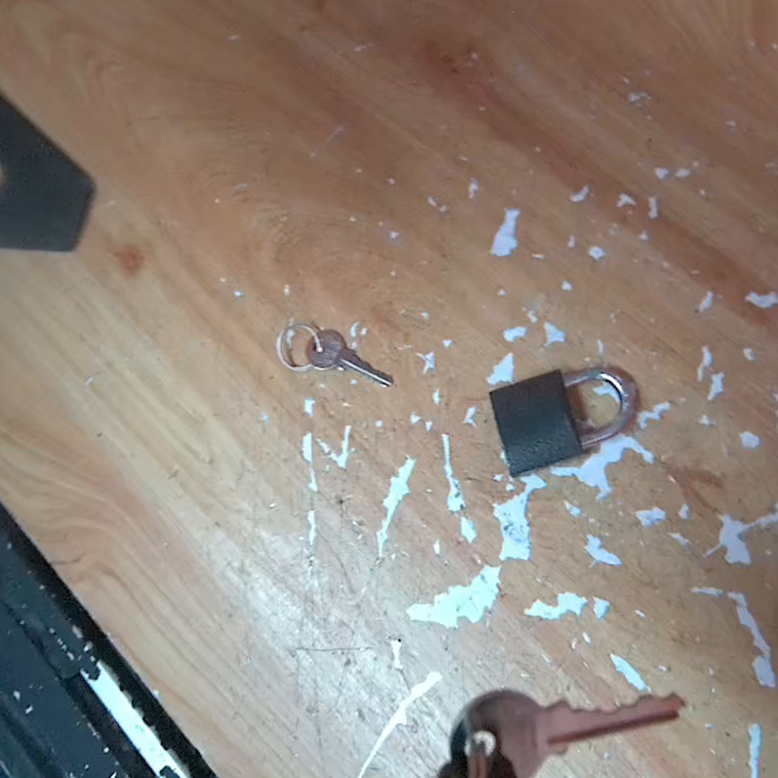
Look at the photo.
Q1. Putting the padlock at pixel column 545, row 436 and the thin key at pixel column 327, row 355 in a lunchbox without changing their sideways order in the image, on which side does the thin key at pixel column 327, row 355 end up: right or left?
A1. left

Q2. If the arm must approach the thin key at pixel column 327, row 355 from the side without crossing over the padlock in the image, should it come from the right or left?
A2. left

